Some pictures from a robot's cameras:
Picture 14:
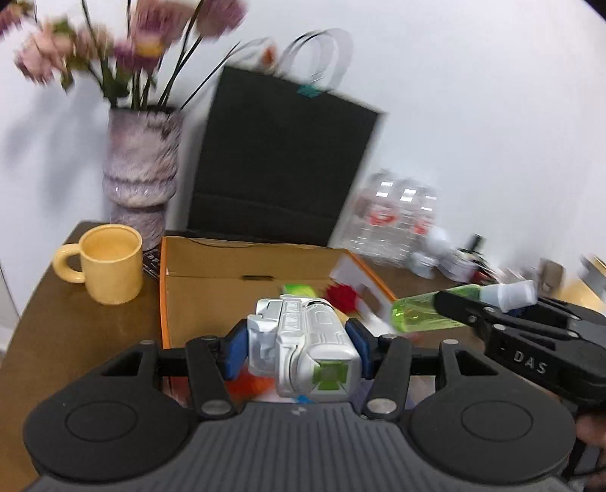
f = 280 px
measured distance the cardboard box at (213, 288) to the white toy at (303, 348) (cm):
34
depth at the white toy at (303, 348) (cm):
11
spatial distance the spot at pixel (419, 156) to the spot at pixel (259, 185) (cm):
38
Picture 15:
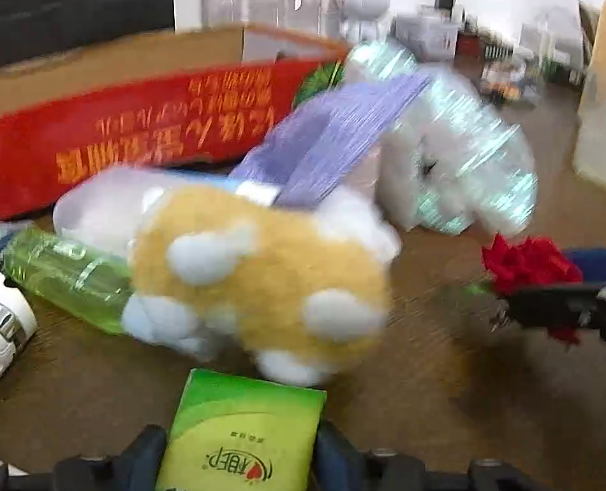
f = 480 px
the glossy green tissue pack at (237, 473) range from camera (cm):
13
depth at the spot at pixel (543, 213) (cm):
33
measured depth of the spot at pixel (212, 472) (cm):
12
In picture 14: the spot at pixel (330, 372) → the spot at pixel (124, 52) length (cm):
33
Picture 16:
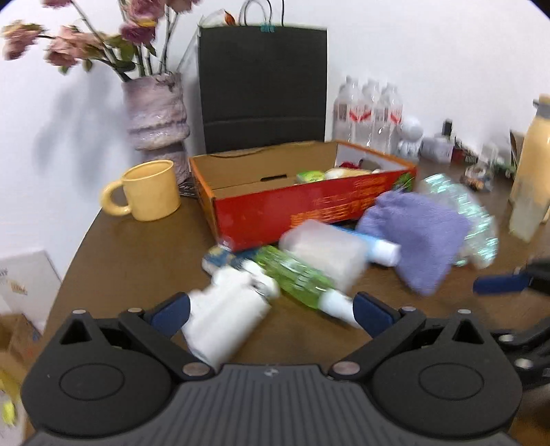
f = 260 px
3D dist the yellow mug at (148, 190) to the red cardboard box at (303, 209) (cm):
24
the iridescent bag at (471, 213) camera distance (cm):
24
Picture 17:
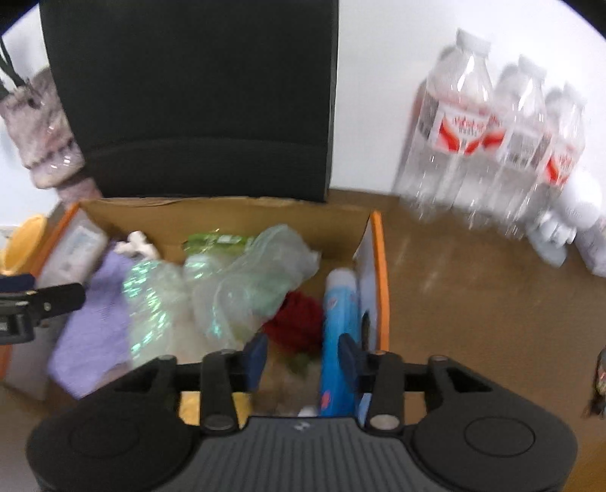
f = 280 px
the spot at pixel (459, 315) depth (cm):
25
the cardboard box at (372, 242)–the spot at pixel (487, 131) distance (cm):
17
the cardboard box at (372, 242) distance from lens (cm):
21
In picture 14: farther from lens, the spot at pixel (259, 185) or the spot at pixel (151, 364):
spot at pixel (259, 185)
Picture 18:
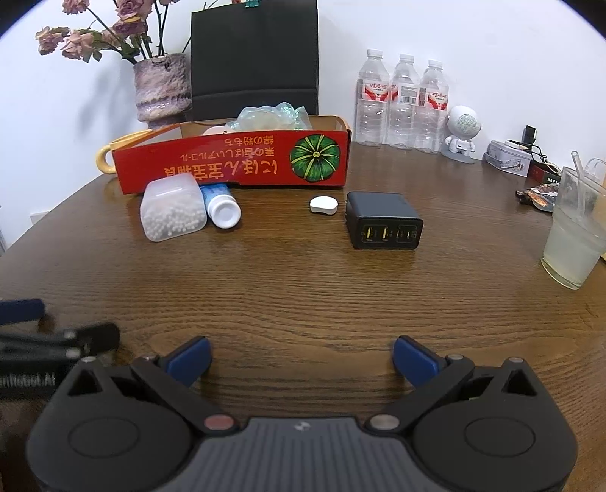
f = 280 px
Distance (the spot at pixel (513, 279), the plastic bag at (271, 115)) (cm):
35
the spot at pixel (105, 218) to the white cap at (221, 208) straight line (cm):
20
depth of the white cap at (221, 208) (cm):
24
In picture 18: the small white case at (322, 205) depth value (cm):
28
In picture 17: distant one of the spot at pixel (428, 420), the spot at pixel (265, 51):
spot at pixel (265, 51)
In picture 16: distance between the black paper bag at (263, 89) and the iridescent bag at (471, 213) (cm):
41
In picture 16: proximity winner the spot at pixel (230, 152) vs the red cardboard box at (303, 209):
red cardboard box at (303, 209)
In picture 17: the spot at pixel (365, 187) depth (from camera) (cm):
35
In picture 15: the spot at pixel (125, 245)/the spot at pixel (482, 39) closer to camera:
spot at pixel (125, 245)
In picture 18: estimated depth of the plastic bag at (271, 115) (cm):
34
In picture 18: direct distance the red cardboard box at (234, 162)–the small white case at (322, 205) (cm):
13
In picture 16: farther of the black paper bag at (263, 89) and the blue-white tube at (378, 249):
black paper bag
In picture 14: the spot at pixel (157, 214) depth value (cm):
43
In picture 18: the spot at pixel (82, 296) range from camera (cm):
19
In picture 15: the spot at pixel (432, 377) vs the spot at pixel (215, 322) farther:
spot at pixel (432, 377)
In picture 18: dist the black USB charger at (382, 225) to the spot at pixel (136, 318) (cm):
20
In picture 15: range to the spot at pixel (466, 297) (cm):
24
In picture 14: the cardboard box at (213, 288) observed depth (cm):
42
